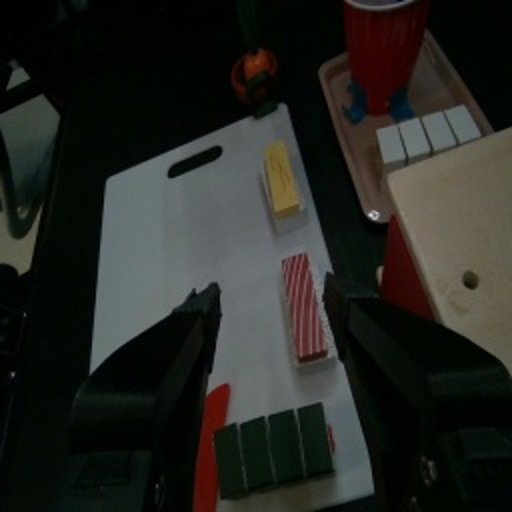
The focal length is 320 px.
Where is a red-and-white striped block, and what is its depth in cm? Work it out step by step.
Pixel: (303, 305)
Opposite edges: (288, 310), (316, 306)
Apparent size = √((316 - 288)² + (310 - 306)²) = 28 px
Physical size ≈ 2.4 cm
Depth = focal length × physical size / apparent size = 320 × 2.4 / 28 = 27.4 cm
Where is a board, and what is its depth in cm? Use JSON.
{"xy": [169, 249], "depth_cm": 38.0}
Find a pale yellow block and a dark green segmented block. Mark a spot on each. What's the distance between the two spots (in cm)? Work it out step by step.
Pale yellow block: at (283, 181), depth ≈ 34.3 cm
Dark green segmented block: at (279, 447), depth ≈ 23.0 cm
Difference across the image ≈ 16.6 cm
Depth difference = 34.3 - 23.0 = 11.3 cm
Straight-line distance = √(difference across the image² + depth difference²) = √(16.6² + 11.3²) = 20.1 cm
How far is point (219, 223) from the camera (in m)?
0.378
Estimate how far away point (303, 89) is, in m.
0.448
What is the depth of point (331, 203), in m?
0.355
